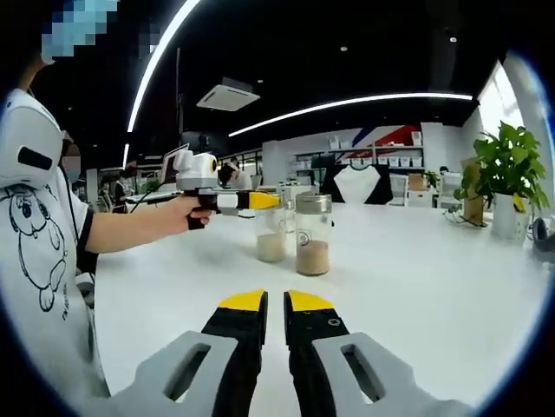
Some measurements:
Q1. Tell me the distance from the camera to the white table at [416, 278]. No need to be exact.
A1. It's roughly 0.20m from the lens.

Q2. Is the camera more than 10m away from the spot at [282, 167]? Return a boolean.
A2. False

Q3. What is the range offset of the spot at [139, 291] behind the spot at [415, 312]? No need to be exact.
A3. About 0.06m.

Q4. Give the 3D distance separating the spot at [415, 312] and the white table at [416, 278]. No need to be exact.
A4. It's about 0.09m.

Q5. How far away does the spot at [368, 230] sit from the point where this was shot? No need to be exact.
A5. 0.48m or so.

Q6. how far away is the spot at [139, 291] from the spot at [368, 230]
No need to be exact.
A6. Looks like 0.56m.

